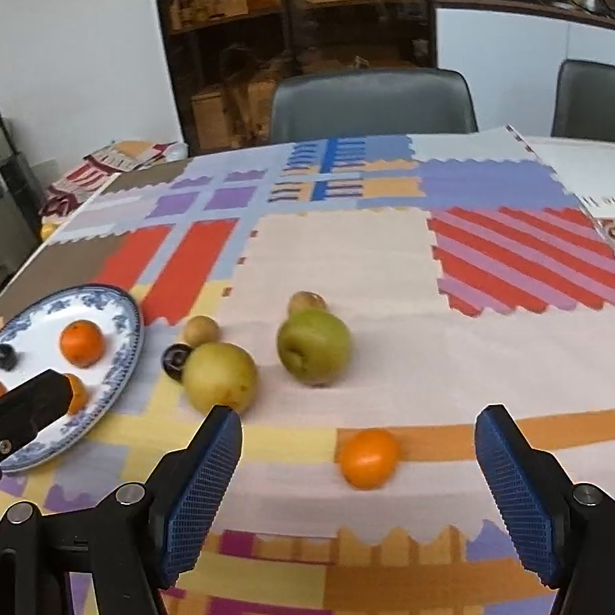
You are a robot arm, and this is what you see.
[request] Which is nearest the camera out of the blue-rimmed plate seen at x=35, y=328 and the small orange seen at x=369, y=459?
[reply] Closer: the small orange
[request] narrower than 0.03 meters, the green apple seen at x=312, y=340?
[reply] no
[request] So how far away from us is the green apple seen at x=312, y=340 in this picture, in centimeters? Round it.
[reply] The camera is 25 centimeters from the green apple seen at x=312, y=340.
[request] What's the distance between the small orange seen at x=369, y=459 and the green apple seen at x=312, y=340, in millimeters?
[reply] 81 millimeters or so.
